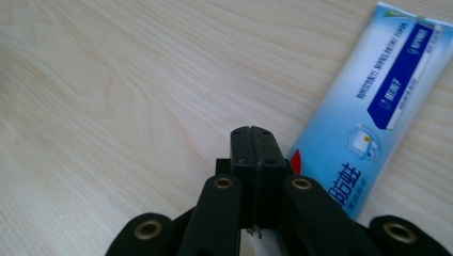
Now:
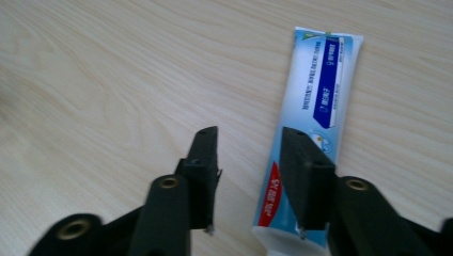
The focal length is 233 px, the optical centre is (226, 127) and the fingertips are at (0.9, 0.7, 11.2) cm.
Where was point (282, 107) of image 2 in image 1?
[326, 96]
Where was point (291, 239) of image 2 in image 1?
out of view
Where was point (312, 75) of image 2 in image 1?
[383, 59]
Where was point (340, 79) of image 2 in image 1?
[420, 74]
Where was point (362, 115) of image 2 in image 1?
[438, 119]
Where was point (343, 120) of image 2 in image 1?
[408, 123]
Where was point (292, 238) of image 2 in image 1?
out of view
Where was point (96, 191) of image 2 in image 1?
[93, 197]
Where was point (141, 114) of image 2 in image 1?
[151, 103]
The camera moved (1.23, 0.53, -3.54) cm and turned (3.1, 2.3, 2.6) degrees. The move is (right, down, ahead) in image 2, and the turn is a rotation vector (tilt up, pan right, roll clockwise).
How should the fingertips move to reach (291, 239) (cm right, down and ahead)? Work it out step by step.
Same point in image 1: out of view, so can't triangulate
Depth: about 13.0 cm
Right of the camera = (x - centre x) * depth / focal length = (291 - 226) * 13.0 / 233 = 3.6 cm
Down from the camera = (y - centre y) * depth / focal length = (239 - 127) * 13.0 / 233 = 6.2 cm
From the fingertips = (right, down, depth) - fingertips = (3.6, 6.2, 13.0) - (0.9, 0.7, 11.2) = (2.7, 5.5, 1.8) cm
Would the fingertips close on that exact spot? no
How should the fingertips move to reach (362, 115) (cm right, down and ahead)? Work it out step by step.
Same point in image 1: (438, 119)
Lens distortion: small
Corrected for the turn = (438, 119) rotated by (-3.1, -2.3, -2.6) degrees = (421, 123)
Disparity in x = 421 - 362 = 59 px
Pixels from centre = 421 - 226 = 195 px
Depth = (focal length * move right - pixels from centre * move ahead) / disparity = (233 * 1.23 - 195 * (-3.54)) / 59 = (286.59 - (-690.3)) / 59 = 976.89 / 59 = 16.6 cm
Right of the camera = (x - centre x) * depth / focal length = (362 - 226) * 16.6 / 233 = 9.7 cm
Down from the camera = (y - centre y) * depth / focal length = (115 - 127) * 16.6 / 233 = -0.9 cm
From the fingertips = (right, down, depth) - fingertips = (9.7, -0.9, 16.6) - (0.9, 0.7, 11.2) = (8.8, -1.6, 5.4) cm
Would the fingertips close on that exact spot? no
